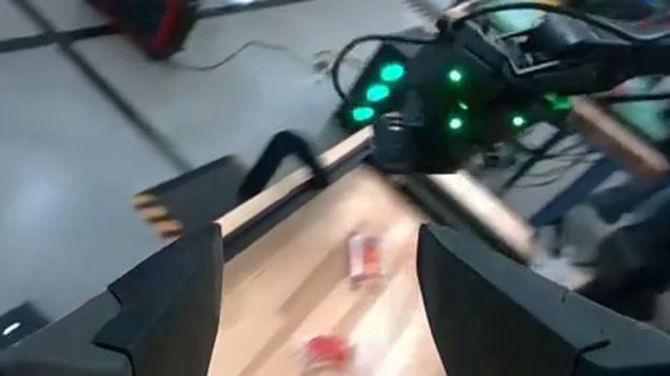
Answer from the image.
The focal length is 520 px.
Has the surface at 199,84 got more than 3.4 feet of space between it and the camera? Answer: Yes
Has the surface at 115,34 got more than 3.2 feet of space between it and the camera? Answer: Yes
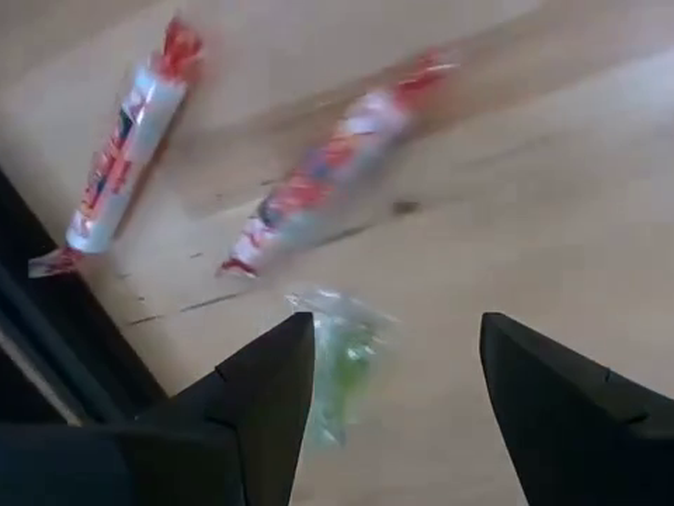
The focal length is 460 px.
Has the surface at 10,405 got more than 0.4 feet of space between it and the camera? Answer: Yes
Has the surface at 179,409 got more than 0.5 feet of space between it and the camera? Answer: No
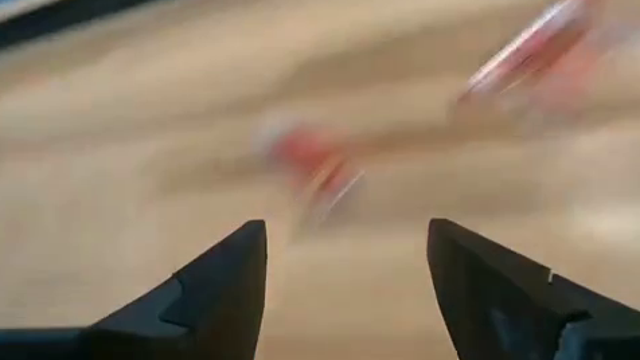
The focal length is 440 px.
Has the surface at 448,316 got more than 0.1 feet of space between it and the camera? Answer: Yes
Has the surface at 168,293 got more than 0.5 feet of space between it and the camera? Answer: No
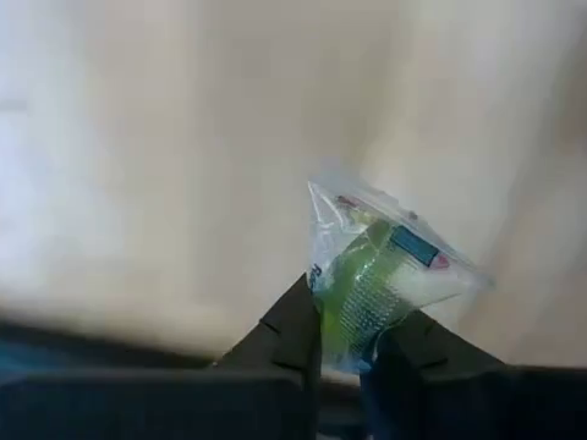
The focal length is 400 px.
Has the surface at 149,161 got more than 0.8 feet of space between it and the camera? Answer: No
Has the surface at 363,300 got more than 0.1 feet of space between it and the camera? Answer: Yes
